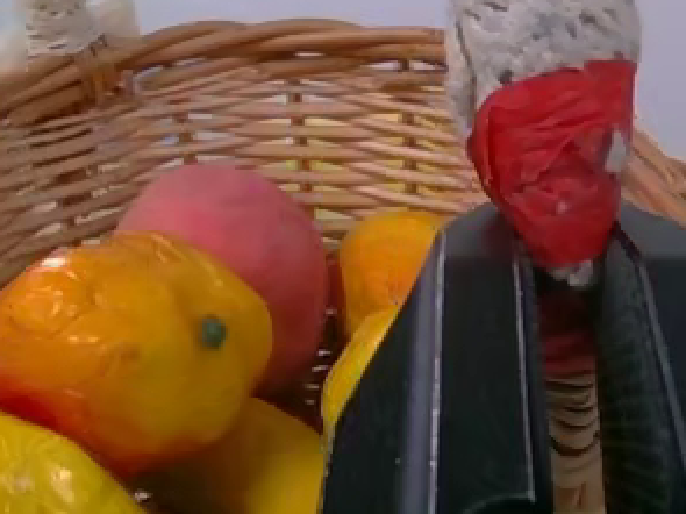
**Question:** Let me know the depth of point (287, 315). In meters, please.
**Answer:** About 0.242 meters from the camera.

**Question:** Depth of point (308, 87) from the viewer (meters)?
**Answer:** Somewhere near 0.304 meters.

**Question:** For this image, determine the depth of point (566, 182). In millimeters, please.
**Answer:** About 78 millimeters from the camera.

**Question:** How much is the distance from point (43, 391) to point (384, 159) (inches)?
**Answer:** About 5.7 inches apart.

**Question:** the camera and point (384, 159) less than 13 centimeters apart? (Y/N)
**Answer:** N

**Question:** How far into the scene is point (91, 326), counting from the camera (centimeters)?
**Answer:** Its depth is about 19.2 centimeters.

